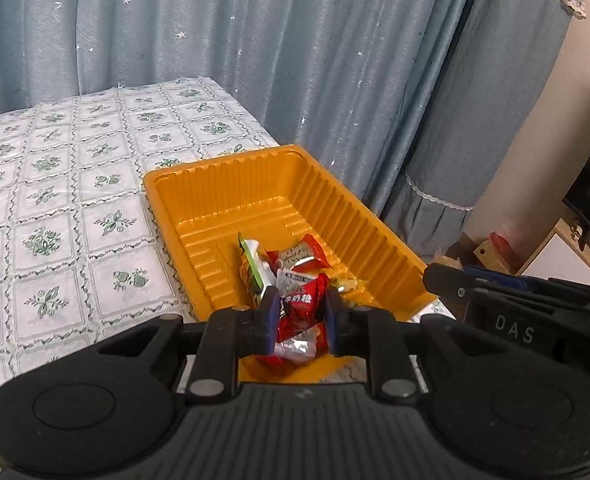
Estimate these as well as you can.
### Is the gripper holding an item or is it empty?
The gripper appears to be holding a red wrapped item between its fingers.

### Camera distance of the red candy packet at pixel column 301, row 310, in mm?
It's about 148 mm away.

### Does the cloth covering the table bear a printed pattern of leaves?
Yes, the cloth bears a printed pattern of green leaves.

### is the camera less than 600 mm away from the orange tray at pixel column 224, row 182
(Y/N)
Y.

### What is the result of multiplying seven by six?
Seven multiplied by six equals forty-two.

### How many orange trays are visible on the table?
There is one orange tray on the table.

